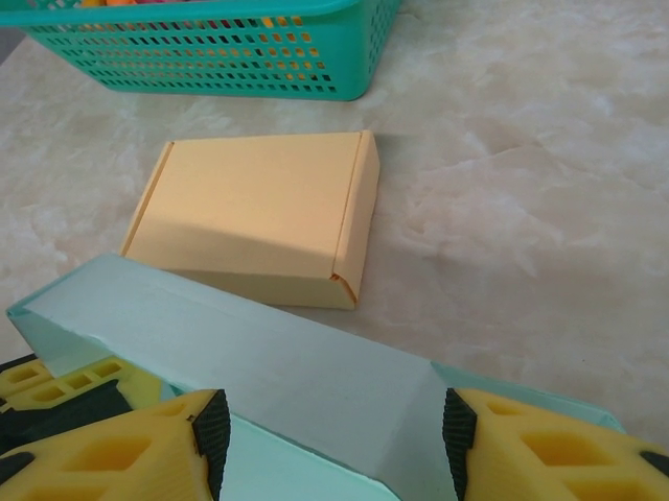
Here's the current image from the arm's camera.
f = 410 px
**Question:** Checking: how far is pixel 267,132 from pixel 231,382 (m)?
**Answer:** 0.259 metres.

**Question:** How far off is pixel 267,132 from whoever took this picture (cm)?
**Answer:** 33.7 centimetres.

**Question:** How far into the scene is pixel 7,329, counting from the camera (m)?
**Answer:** 0.308 metres.

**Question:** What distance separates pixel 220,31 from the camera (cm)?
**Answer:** 27.4 centimetres.

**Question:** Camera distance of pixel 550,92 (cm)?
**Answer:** 28.4 centimetres.

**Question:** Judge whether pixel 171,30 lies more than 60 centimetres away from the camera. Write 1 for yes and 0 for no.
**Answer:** 0

